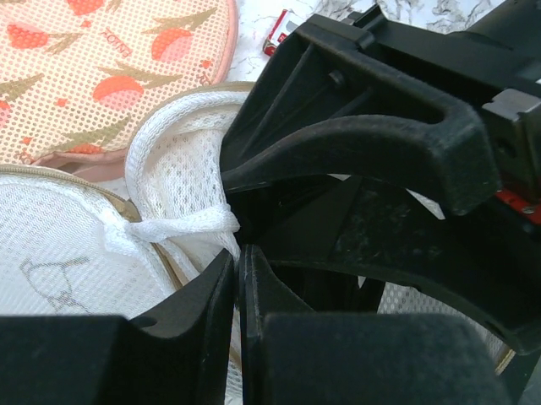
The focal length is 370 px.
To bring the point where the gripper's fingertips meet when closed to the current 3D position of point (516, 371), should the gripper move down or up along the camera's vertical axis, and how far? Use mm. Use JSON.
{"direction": "down", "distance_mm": 118}

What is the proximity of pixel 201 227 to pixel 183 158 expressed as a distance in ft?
0.099

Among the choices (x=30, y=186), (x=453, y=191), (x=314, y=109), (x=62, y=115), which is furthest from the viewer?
(x=62, y=115)

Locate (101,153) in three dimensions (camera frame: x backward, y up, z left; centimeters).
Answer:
(-22.8, 3.1, 10.7)

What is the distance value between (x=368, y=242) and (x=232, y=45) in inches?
7.18

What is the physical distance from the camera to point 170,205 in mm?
140

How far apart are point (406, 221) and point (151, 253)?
3.90 inches

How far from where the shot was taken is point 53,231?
0.161 m

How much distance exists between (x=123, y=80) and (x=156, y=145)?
11.5 centimetres

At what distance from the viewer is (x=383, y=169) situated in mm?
88

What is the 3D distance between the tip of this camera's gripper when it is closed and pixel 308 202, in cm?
3.5

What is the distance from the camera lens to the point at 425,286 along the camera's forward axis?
0.396 ft

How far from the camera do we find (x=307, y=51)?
0.414ft

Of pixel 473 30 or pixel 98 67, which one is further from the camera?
pixel 98 67

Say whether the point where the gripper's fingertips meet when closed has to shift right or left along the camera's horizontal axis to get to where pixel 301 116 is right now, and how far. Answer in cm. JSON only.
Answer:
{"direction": "right", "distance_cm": 2.4}

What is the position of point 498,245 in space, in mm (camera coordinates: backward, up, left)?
(-104, -12, -64)

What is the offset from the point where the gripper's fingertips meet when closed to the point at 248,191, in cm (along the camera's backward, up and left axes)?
(0.4, 2.5, -0.4)

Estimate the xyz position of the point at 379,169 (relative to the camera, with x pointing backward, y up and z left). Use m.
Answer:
(-0.089, 0.008, -0.026)

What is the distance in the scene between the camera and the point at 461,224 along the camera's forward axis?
117mm

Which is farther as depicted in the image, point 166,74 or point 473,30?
point 166,74

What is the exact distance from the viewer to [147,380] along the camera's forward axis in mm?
37

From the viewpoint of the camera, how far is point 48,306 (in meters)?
0.179

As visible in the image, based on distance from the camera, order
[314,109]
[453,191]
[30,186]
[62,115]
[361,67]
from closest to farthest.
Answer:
[453,191] < [361,67] < [314,109] < [30,186] < [62,115]

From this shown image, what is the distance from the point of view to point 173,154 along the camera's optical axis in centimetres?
14.2

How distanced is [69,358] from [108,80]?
230mm

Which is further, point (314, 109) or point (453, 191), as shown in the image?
point (314, 109)

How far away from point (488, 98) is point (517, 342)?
7.2 cm
